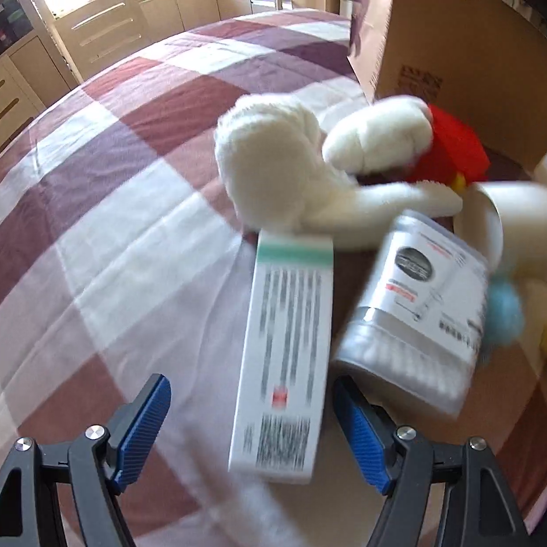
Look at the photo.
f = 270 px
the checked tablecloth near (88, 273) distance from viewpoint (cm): 15.4
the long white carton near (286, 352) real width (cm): 3.0
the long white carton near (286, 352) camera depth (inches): 3.6
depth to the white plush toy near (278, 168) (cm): 10.4
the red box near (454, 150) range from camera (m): 0.101
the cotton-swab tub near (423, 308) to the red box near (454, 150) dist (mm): 102
